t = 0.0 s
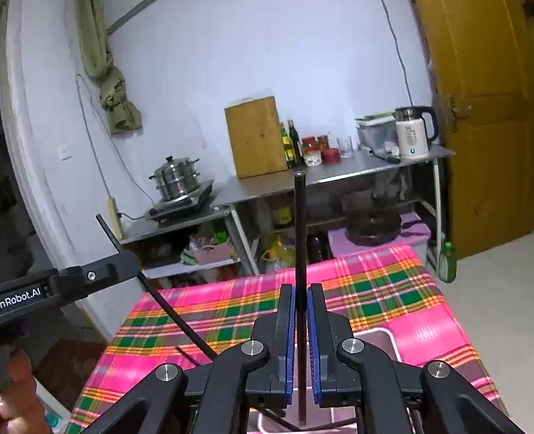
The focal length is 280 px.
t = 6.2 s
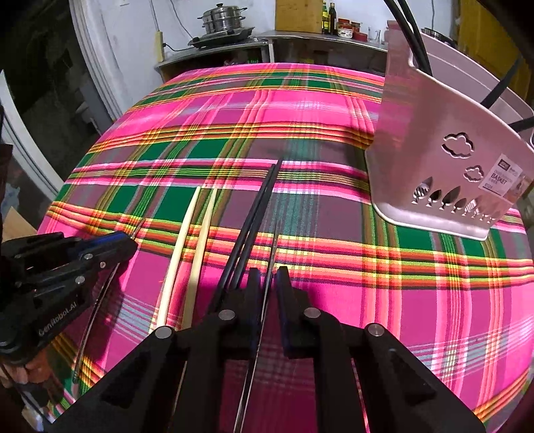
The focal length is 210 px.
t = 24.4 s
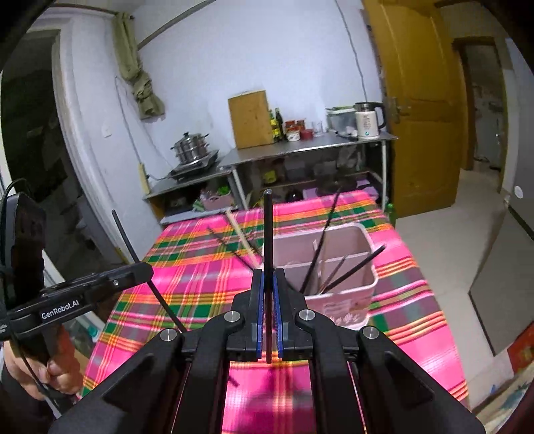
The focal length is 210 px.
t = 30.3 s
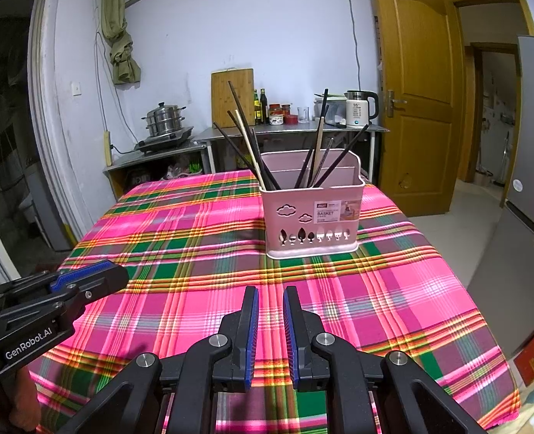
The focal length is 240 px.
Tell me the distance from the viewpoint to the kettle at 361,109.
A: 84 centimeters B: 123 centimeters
B
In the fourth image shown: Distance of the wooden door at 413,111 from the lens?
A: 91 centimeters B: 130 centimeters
B
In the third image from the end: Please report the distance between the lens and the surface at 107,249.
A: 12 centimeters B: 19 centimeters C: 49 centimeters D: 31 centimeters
A
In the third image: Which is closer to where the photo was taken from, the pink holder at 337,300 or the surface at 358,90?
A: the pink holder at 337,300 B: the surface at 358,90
A
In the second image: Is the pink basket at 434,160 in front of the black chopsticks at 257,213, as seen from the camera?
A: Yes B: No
A
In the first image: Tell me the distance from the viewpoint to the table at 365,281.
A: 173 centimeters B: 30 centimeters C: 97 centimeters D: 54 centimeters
D
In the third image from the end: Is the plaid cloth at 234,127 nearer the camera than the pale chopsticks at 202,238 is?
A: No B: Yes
A
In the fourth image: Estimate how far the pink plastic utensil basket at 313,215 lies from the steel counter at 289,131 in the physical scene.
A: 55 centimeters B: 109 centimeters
B
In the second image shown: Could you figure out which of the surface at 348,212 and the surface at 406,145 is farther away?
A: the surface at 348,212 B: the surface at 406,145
A
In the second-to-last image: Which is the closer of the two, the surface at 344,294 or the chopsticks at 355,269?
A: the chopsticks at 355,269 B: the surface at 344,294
A
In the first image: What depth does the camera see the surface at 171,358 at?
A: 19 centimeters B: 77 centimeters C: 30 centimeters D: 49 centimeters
D
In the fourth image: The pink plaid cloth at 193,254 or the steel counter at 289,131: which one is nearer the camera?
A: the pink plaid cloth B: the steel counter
A
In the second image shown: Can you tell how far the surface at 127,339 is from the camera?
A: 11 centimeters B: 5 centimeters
A
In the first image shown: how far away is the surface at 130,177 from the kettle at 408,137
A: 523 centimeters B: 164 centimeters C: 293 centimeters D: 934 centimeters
B
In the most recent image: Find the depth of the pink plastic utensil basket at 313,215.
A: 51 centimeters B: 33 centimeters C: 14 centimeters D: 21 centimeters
B
